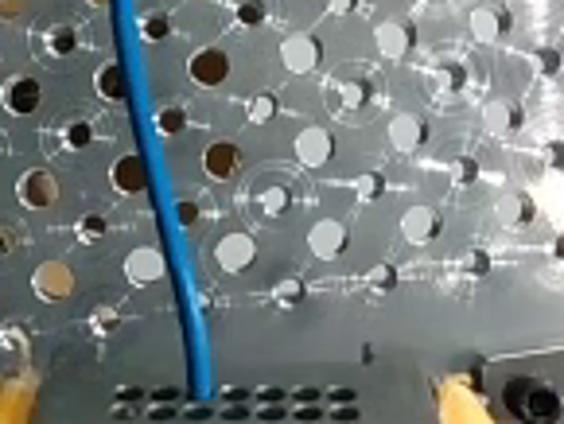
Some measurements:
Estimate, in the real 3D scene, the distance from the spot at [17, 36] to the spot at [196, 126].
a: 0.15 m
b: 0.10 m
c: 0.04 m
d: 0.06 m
c: 0.04 m
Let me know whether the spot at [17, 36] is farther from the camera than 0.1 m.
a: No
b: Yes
b: Yes
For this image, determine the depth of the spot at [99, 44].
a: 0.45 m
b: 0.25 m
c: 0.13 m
b: 0.25 m
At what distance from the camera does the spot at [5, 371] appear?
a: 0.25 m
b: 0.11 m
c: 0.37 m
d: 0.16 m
a: 0.25 m
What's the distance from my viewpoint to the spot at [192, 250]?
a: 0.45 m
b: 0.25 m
b: 0.25 m
